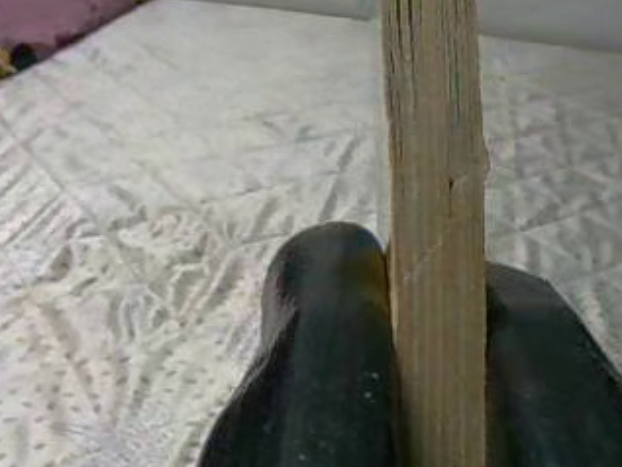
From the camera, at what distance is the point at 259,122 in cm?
106.1

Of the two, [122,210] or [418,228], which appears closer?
[418,228]

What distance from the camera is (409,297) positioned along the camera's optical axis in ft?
0.223

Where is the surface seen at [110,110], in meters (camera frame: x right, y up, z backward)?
(-0.265, 0.163, -1.071)

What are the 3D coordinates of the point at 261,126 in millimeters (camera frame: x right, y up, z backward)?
(-64, 141, -1048)

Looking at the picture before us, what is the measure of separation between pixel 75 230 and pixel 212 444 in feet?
2.530

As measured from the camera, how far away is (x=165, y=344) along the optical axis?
0.652 metres

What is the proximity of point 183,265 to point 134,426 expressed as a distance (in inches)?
8.28

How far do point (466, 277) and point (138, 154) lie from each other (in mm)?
926

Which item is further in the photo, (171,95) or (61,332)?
(171,95)

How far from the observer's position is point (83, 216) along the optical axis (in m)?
0.828

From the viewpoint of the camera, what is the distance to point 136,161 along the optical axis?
940mm

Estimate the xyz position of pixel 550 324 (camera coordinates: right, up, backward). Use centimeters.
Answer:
(2.1, -0.8, -7.0)

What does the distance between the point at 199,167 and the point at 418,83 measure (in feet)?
2.889

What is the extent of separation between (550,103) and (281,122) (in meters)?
0.424

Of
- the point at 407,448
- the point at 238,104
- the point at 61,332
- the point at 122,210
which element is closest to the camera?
the point at 407,448

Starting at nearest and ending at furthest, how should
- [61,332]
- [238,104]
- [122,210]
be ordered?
[61,332]
[122,210]
[238,104]

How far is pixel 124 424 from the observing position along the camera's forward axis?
0.574 meters

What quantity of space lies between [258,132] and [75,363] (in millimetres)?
474

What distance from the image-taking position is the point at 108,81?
116.5cm

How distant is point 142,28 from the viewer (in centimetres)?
139.0

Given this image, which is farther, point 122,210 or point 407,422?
point 122,210

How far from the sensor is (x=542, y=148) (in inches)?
40.73
